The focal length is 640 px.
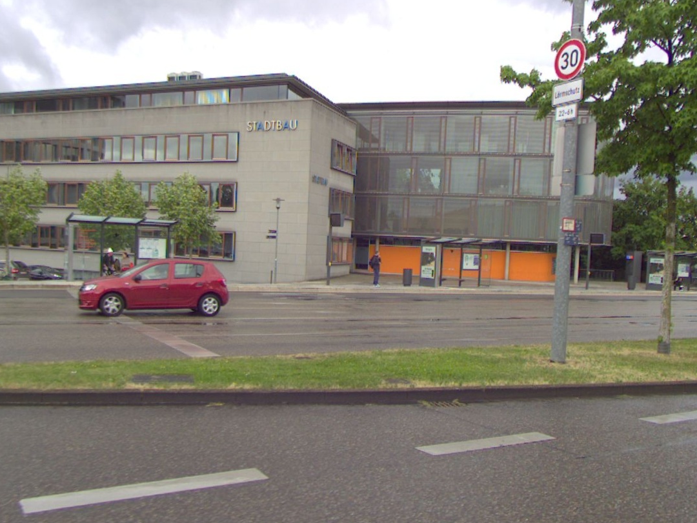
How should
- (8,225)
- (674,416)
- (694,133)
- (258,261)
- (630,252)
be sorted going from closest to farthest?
(674,416) < (694,133) < (8,225) < (258,261) < (630,252)

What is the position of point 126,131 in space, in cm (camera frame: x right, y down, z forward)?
(-1613, -903, 4546)

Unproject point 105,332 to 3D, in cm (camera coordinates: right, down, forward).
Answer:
(-463, 129, 1183)

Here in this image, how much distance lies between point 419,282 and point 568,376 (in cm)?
2599

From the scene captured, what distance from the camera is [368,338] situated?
12.7 metres

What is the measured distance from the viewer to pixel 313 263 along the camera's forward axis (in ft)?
140

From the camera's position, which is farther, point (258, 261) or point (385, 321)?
point (258, 261)

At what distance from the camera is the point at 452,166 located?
5199 centimetres

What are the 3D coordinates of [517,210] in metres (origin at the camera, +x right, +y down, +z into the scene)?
(13.55, -3.86, 51.92)

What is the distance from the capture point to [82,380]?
6807 millimetres

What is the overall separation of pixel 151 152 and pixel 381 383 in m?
40.8

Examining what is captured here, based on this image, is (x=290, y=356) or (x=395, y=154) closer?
(x=290, y=356)

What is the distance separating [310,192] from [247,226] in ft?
15.8

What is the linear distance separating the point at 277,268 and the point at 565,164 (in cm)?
3243

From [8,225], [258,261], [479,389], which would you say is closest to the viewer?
[479,389]

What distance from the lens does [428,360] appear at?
30.5 ft

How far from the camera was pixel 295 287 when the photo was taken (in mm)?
28994

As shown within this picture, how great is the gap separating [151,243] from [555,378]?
23895mm

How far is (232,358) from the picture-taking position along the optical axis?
8.70 meters

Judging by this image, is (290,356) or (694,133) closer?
(290,356)

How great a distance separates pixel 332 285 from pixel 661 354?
2039cm

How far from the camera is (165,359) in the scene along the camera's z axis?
8.31 metres

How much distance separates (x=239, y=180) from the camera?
42.4 metres
